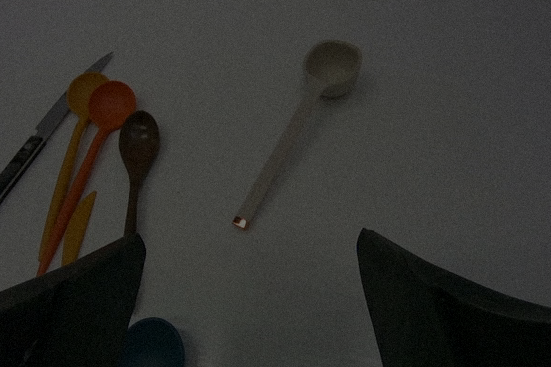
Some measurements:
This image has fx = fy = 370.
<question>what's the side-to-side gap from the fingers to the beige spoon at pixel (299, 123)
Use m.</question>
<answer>0.034 to the right</answer>
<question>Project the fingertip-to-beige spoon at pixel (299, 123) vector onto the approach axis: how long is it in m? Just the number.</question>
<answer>0.146</answer>
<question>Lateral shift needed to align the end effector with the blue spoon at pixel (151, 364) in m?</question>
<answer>0.058 to the left</answer>
